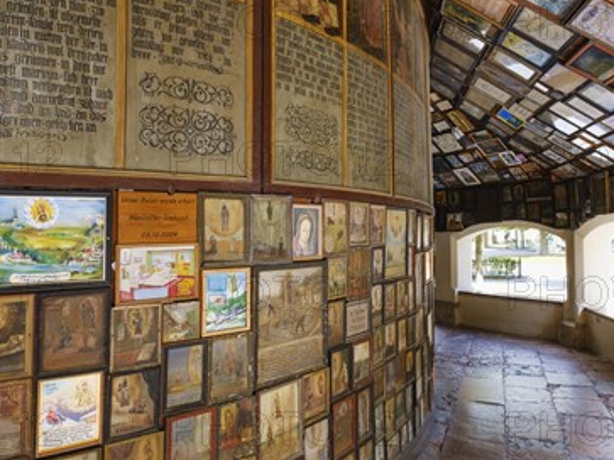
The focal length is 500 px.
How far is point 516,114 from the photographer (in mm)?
7724

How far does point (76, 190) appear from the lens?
2.52 meters

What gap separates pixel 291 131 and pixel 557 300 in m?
9.42

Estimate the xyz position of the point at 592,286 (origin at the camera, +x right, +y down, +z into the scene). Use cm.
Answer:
(567, 112, 976)

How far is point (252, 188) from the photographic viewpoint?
3.11m

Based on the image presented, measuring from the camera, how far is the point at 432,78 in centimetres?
842

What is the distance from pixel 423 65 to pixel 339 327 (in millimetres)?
3359

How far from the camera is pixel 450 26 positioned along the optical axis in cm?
622

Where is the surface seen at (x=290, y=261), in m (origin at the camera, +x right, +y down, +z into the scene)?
(-0.11, 0.20, 3.34)

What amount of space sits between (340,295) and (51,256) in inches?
77.8

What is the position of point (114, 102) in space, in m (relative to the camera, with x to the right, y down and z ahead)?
(-0.97, -0.65, 2.57)

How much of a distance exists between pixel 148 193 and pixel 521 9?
4.15 metres

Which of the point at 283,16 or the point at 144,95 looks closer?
the point at 144,95

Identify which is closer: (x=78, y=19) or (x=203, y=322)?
(x=78, y=19)

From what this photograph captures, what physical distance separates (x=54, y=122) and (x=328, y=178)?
1.79 metres

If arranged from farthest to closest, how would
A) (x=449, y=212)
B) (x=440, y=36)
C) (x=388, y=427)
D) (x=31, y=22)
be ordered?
(x=449, y=212) > (x=440, y=36) > (x=388, y=427) > (x=31, y=22)

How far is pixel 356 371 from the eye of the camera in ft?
12.9

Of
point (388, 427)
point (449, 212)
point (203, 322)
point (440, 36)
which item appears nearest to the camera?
point (203, 322)

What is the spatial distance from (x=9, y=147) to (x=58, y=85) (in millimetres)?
363

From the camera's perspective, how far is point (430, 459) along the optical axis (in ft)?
16.9

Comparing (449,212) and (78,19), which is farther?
(449,212)

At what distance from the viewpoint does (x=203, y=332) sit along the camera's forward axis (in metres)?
2.93

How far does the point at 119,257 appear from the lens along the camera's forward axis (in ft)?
8.65
